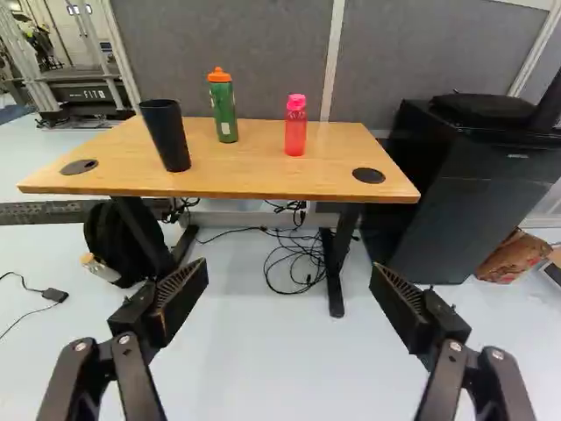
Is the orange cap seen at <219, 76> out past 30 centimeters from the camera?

yep

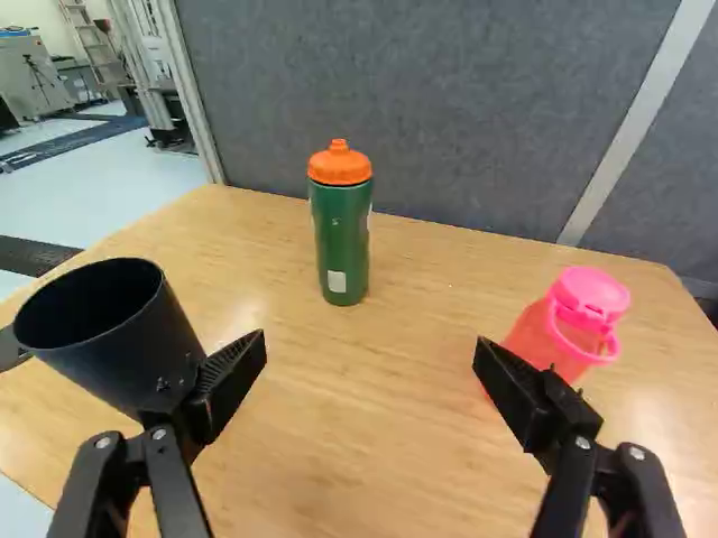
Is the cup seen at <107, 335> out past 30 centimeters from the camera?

nope

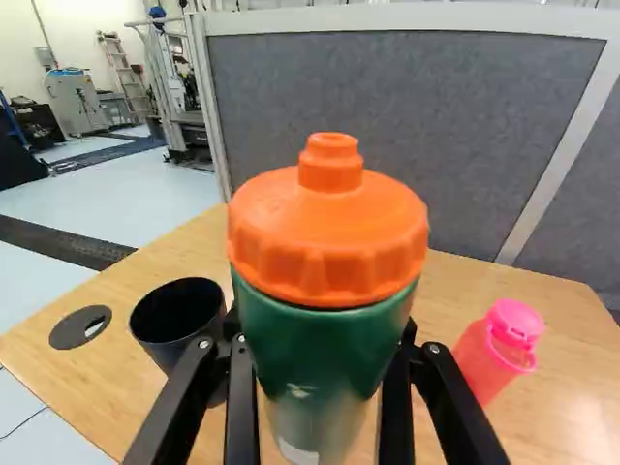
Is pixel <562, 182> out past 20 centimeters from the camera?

yep

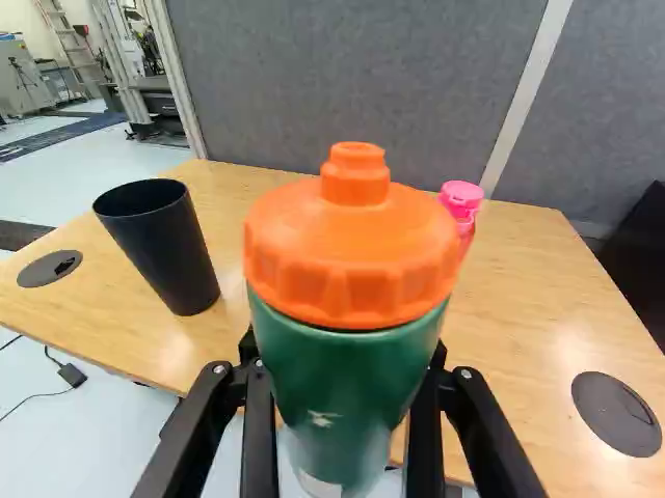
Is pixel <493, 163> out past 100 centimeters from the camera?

nope

